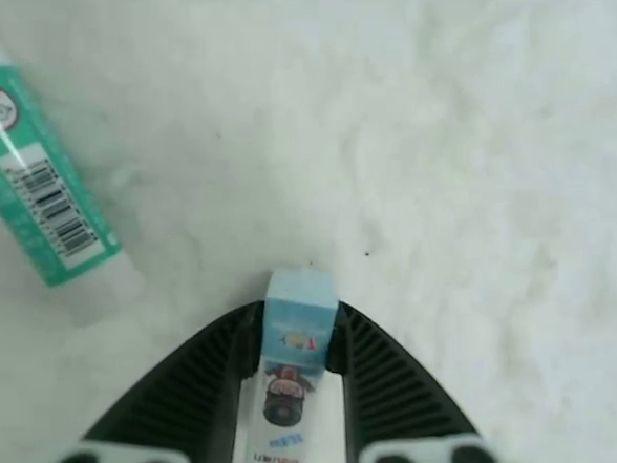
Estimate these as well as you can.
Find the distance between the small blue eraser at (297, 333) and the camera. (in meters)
I'd say 0.12m.
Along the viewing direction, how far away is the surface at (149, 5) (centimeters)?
Close to 11cm.
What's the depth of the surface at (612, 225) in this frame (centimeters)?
Somewhere near 12cm.
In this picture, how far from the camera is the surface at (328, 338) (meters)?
Roughly 0.12m.
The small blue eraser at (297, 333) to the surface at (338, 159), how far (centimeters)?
roughly 5cm
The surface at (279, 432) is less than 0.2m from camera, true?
yep
